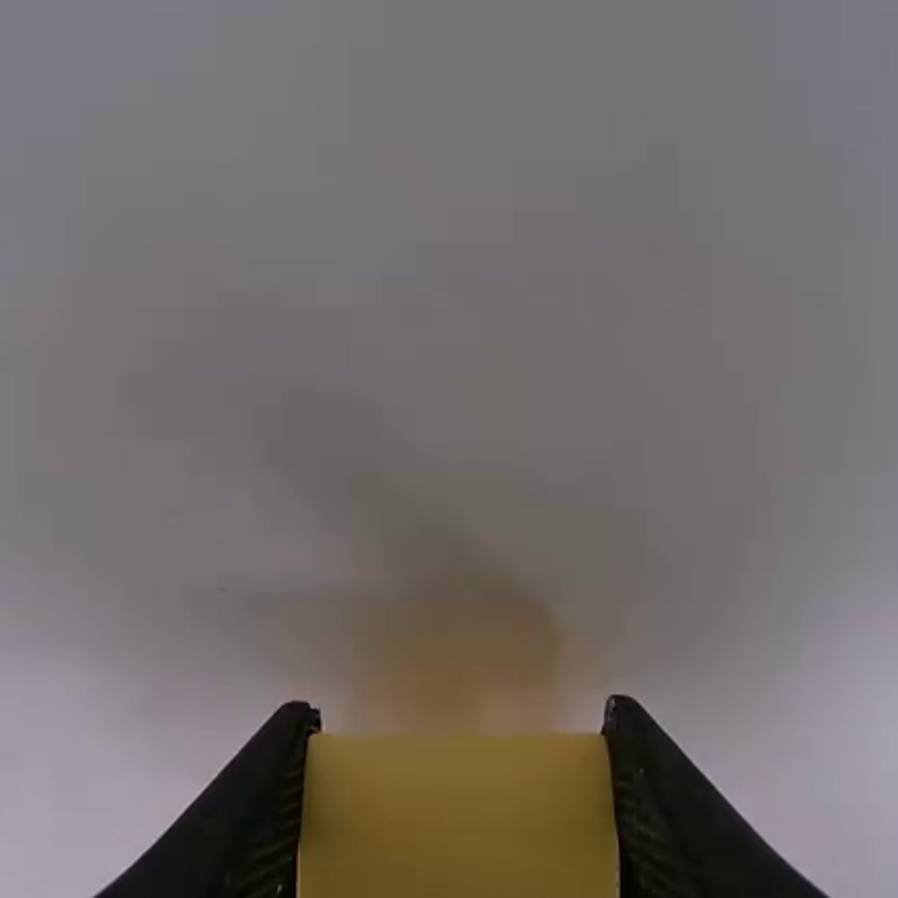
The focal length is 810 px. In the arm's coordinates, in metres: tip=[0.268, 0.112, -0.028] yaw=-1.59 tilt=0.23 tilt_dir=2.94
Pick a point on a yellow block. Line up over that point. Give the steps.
Yellow block: at (461, 835)
Spot straight below the gripper: (456, 744)
Offset right in the image ≈ 0.001 m
Offset up in the image ≈ 0.005 m, ignoring height (the point only appears below the landing spot because of the viewpoint)
Image right, in the arm's axes = (cos(yaw), sin(yaw)) = (cos(-1.59), sin(-1.59)) = (-0.019, -1.000)
Image up, in the arm's axes = (-sin(yaw), cos(yaw)) = (1.000, -0.019)
Move = offset right × image right + offset up × image up = 0.001 × (-0.019, -1.000) + 0.005 × (1.000, -0.019) = (0.005, -0.001) m
Target = tip + move = (0.268, 0.112) + (0.005, -0.001) = (0.273, 0.111) m
Length of the move = √(0.005² + (-0.001)²) = 0.005 m
Lined up to begin with (within 0.02 m)? 0.005 < 0.02, so yes
